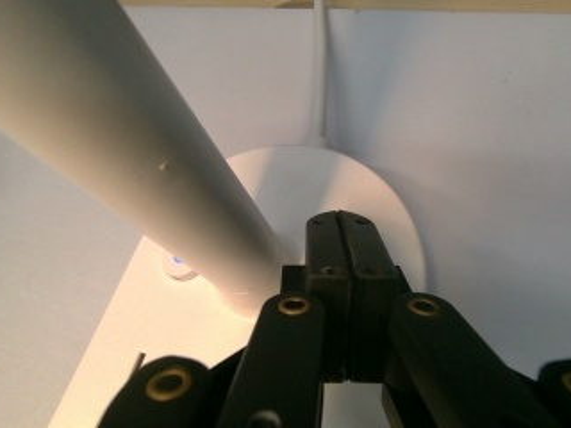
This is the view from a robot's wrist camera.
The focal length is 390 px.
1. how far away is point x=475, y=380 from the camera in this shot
5.2 centimetres
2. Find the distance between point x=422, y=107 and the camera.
16.5 centimetres
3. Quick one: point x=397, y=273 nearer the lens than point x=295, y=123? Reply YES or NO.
YES
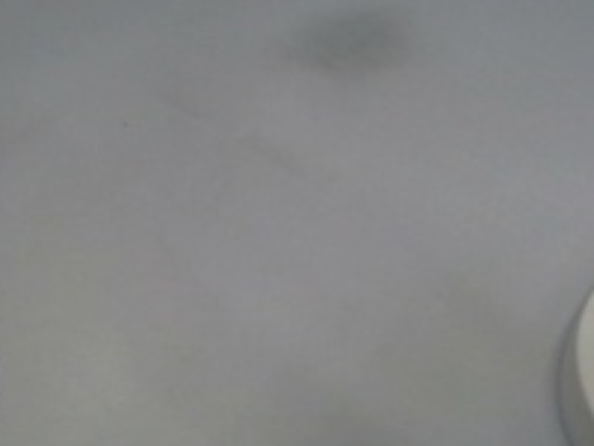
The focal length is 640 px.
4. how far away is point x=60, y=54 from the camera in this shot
38.6 centimetres
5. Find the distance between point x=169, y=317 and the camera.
26.1 centimetres
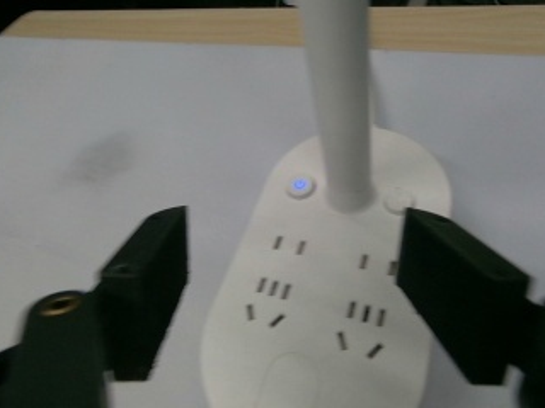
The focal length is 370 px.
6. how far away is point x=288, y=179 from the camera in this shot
21.0 centimetres
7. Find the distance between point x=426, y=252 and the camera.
9.0 centimetres
